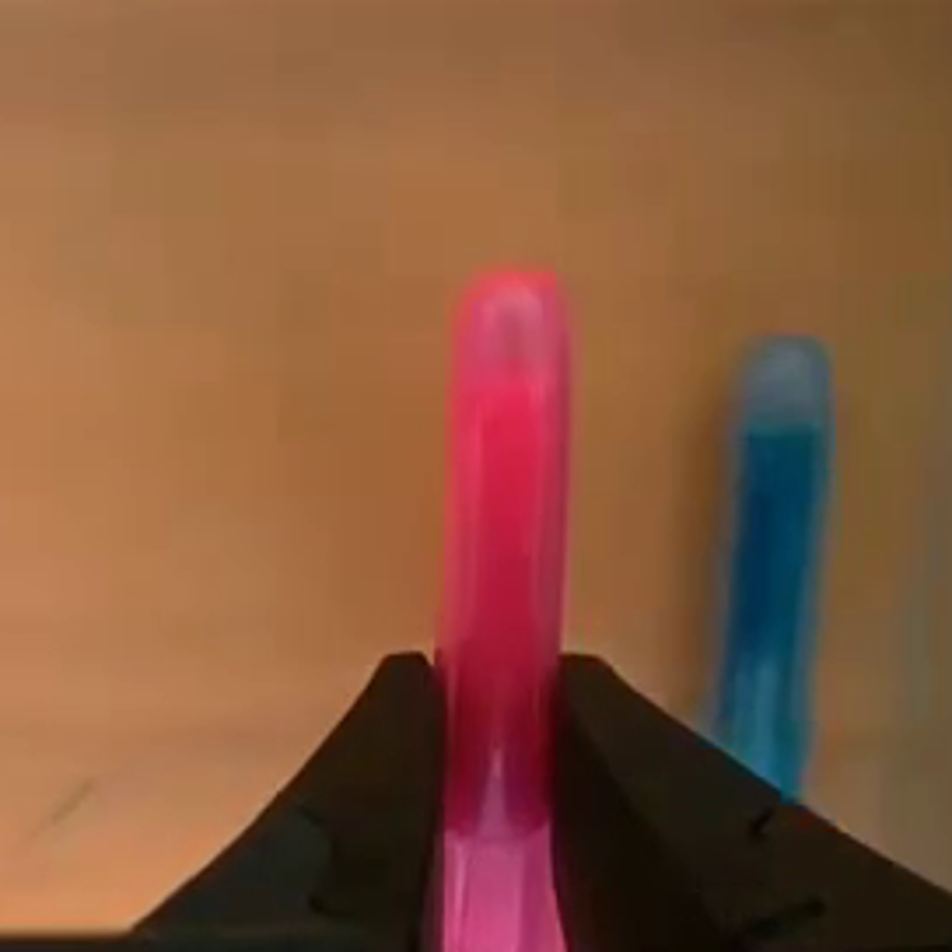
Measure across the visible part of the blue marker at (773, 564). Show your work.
Real size ≈ 1.1 cm
Edge pixels: (727, 561), (821, 568)
Size in pixels = sqrt((821 - 727)^2 + (568 - 561)^2) = 94 px
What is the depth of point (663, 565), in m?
0.13
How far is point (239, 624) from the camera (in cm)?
12.8
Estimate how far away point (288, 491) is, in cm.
12.3
